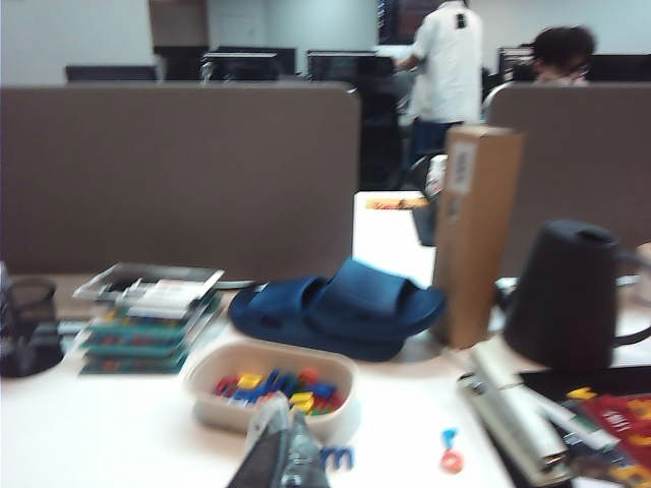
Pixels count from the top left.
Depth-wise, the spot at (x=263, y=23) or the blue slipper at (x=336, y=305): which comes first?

blue slipper at (x=336, y=305)

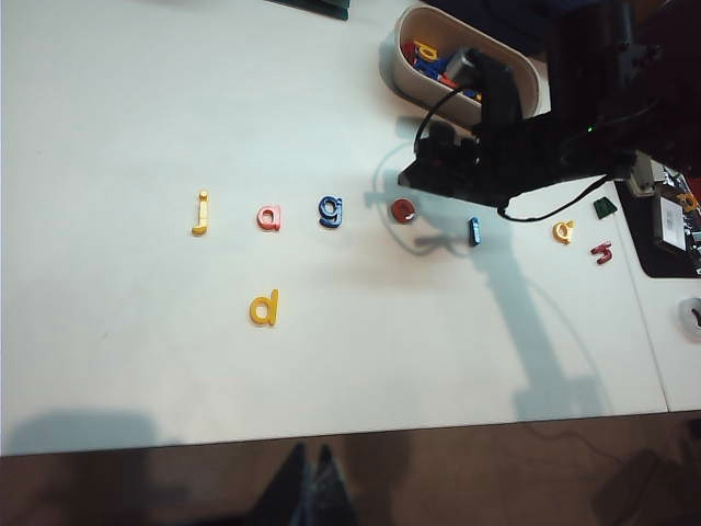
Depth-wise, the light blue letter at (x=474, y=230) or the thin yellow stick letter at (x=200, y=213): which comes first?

thin yellow stick letter

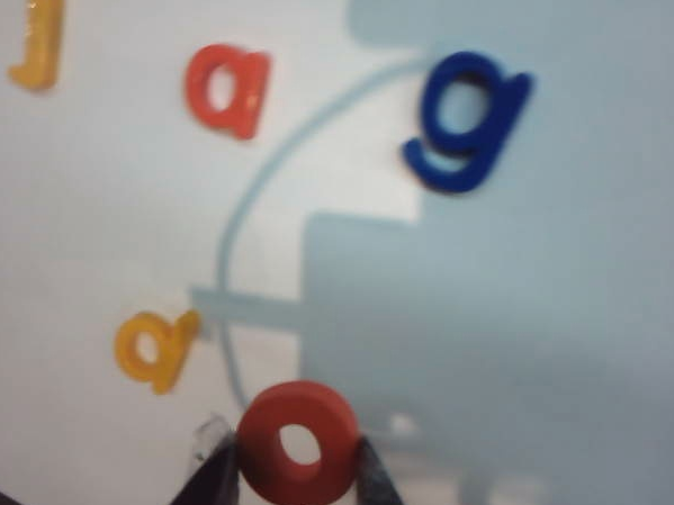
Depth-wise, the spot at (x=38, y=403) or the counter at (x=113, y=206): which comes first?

counter at (x=113, y=206)

